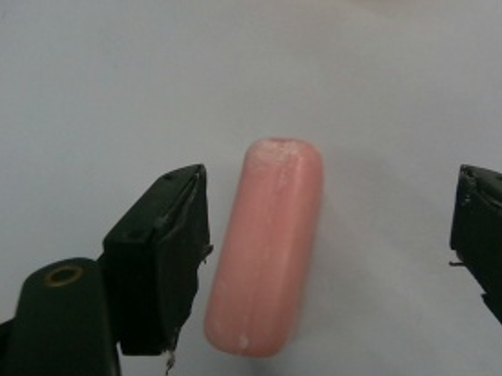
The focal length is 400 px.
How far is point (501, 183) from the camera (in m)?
0.088
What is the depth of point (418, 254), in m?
0.182
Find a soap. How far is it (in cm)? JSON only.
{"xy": [252, 307], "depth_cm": 12.9}
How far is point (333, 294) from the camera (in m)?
0.179
